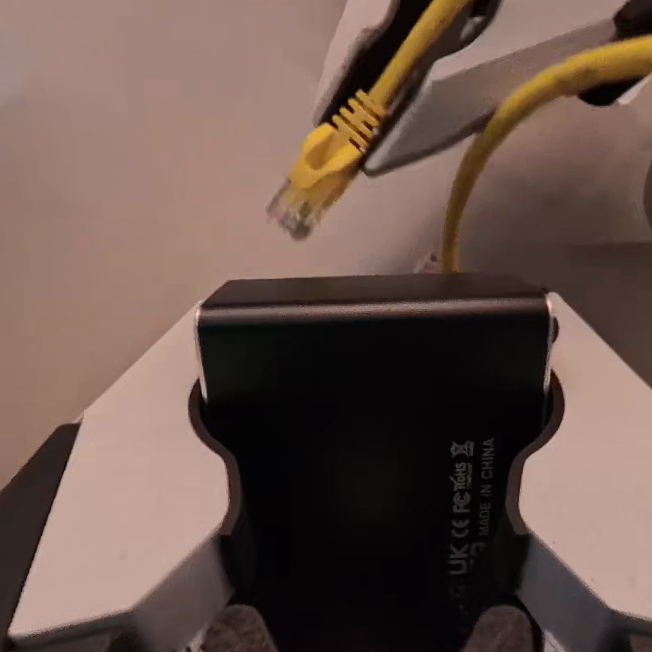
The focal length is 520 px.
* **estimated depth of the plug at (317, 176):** 0.124 meters
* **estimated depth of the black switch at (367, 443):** 0.094 meters
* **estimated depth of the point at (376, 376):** 0.091 meters
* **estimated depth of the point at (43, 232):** 0.209 meters
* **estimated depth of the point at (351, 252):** 0.219 meters
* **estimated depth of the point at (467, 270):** 0.220 meters
